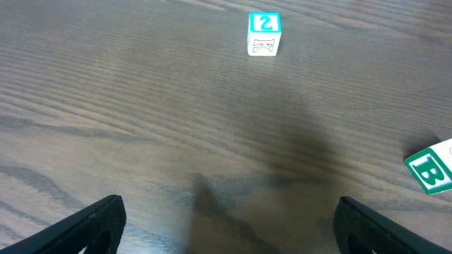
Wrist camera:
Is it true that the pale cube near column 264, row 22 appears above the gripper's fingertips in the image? Yes
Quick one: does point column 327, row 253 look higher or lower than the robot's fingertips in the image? Lower
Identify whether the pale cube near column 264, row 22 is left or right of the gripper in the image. Right
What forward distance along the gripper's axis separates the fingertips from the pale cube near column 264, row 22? 169 mm
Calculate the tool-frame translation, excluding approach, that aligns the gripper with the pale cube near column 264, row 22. 35 mm right; 66 mm up
